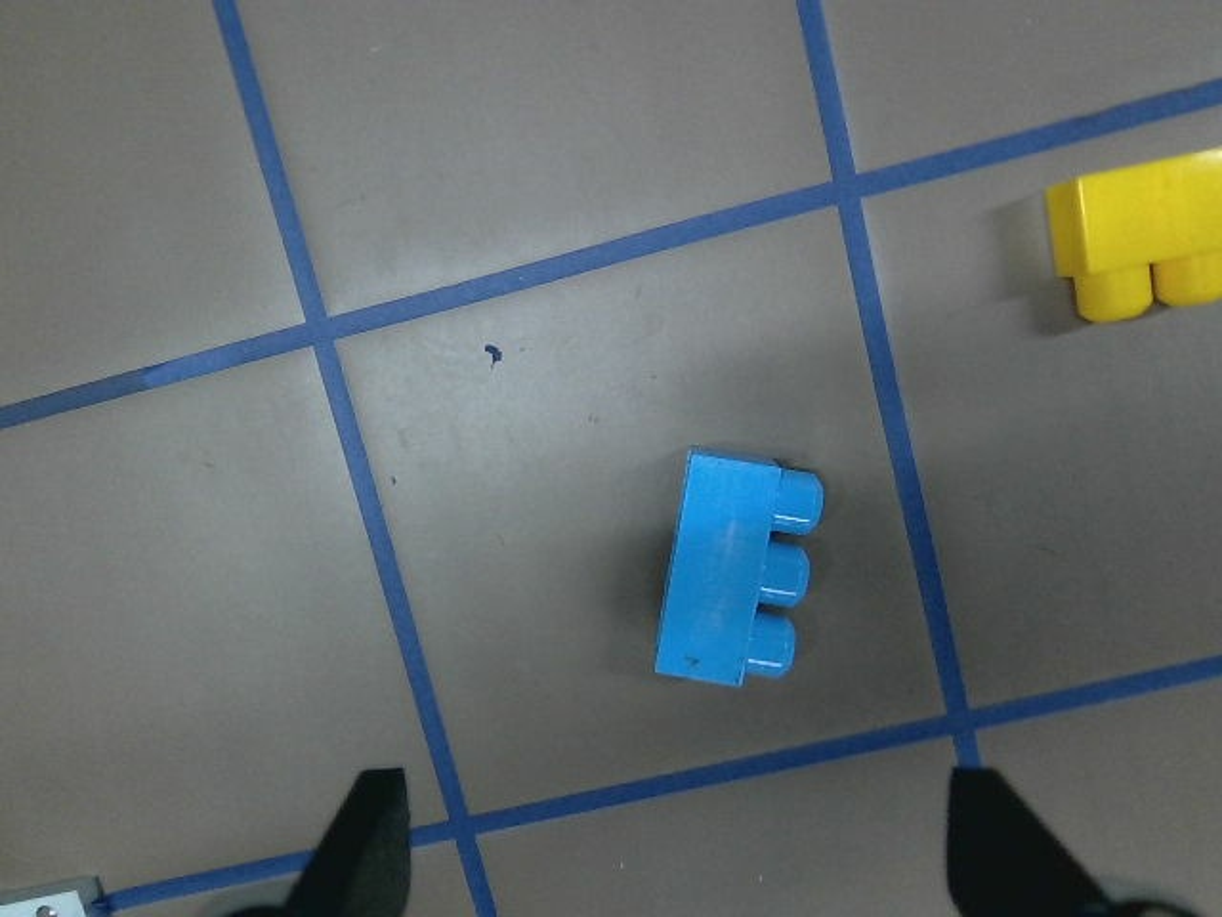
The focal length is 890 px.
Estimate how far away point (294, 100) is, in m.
0.384
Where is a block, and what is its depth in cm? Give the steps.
Location: (732, 568)
Opposite edges: (721, 682), (758, 460)
Apparent size = sqrt((758 - 721)**2 + (682 - 460)**2) = 225 px
True size ~ 9.6 cm
Depth = focal length * true size / apparent size = 890 * 9.6 / 225 = 38.0 cm
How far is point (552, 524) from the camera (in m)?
0.402
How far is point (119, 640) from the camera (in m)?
0.423
